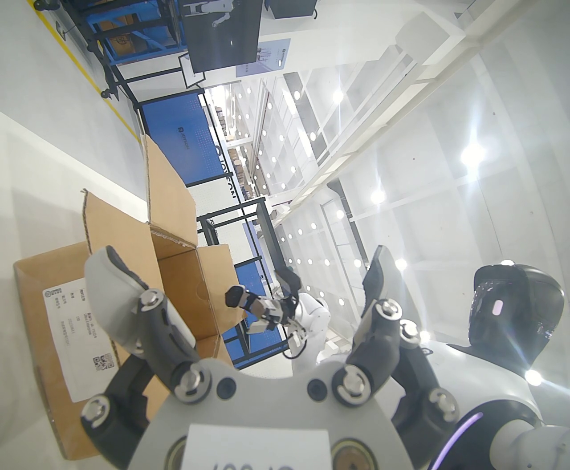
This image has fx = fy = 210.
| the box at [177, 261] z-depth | 526 millimeters |
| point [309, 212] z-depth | 7151 millimeters |
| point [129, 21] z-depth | 2003 millimeters |
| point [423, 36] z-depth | 2940 millimeters |
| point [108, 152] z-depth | 1939 millimeters |
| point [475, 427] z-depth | 313 millimeters |
